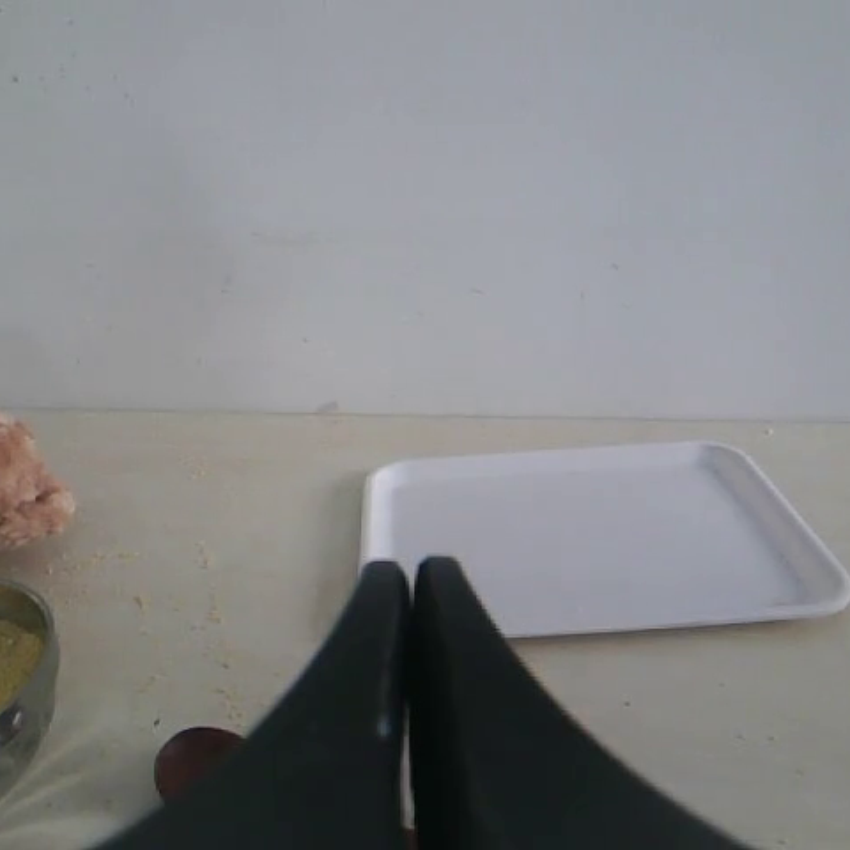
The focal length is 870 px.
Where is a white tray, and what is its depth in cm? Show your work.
Location: (661, 535)
Edge pixels: (361, 555), (808, 526)
Size in pixels = √((808 - 361)² + (555 - 526)²) = 448 px
True size ≈ 26.4 cm
Distance = focal length · true size / size in pixels = 870 · 26.4 / 448 = 51.3 cm
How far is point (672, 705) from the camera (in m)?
0.408
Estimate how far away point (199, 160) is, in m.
0.665
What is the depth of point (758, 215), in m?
0.608
